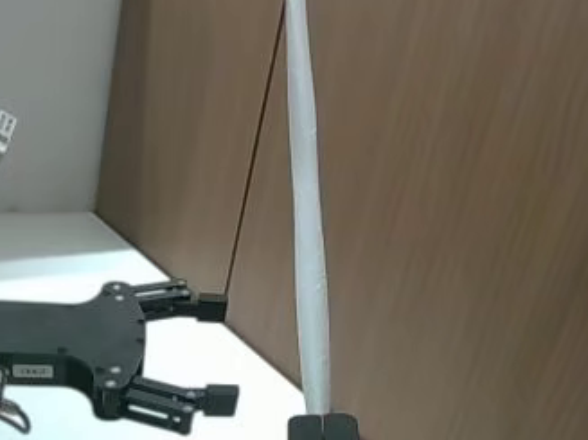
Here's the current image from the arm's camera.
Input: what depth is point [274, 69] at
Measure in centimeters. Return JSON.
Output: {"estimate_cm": 73.2}
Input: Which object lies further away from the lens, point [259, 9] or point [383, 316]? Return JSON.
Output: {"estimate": "point [259, 9]"}
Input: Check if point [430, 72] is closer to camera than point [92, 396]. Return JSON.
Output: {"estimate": false}
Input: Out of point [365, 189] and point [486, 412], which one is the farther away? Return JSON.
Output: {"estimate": "point [365, 189]"}
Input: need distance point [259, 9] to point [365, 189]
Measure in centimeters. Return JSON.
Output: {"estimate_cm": 24.0}
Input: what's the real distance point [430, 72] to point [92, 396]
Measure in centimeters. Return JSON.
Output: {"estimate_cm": 36.8}
